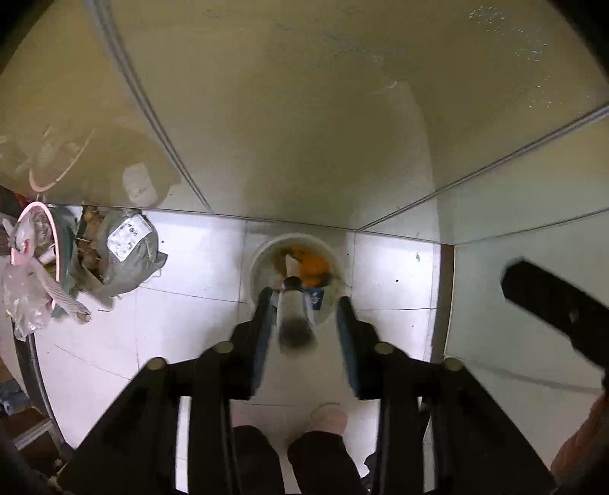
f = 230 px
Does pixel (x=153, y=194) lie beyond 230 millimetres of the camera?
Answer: yes
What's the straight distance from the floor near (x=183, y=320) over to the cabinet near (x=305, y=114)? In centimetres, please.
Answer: Best guess: 55.5 centimetres.
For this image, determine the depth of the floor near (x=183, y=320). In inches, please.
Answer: Approximately 20.4 inches.
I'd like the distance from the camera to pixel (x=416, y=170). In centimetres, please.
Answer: Somewhere near 23.3 centimetres.
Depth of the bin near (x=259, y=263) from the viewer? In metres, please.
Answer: I'd say 0.443 metres.
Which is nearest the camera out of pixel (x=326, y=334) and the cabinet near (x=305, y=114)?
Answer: It's the cabinet near (x=305, y=114).
